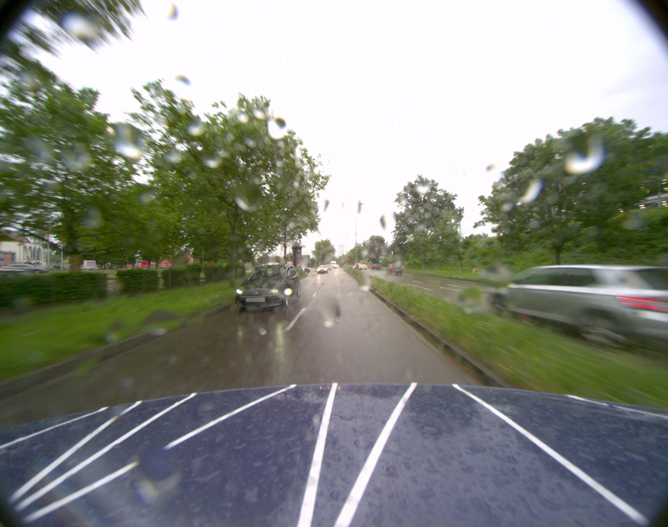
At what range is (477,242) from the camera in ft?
156

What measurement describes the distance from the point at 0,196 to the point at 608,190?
113 feet

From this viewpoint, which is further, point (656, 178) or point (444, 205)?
point (444, 205)

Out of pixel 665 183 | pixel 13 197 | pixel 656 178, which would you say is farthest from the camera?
pixel 656 178

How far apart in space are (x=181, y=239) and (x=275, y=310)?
75.5ft

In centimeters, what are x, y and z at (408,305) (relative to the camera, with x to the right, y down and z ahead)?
(227, 121, 726)

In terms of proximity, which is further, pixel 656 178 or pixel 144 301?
pixel 656 178

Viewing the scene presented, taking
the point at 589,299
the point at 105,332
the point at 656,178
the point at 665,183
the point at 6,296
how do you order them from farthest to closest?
the point at 656,178
the point at 665,183
the point at 6,296
the point at 105,332
the point at 589,299

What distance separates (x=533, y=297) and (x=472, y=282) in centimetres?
1897

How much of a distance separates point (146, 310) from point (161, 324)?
319 centimetres

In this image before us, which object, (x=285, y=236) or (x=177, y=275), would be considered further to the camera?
(x=285, y=236)

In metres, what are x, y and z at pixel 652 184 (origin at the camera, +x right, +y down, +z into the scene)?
(25.59, -6.62, 18.95)

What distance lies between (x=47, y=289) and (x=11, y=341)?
28.2ft

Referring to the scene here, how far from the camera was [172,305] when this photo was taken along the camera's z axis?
9293mm

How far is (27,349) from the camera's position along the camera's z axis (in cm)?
466

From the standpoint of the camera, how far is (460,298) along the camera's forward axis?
36.4ft

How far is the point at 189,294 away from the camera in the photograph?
13.0 meters

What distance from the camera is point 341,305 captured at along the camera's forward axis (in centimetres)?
969

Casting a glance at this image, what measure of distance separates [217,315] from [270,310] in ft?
6.51

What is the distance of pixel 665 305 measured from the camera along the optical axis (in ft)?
10.9

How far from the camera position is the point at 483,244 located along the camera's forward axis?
1692 inches

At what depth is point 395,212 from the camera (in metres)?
53.4

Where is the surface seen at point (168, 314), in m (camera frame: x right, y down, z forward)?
(-4.86, 1.42, 6.85)
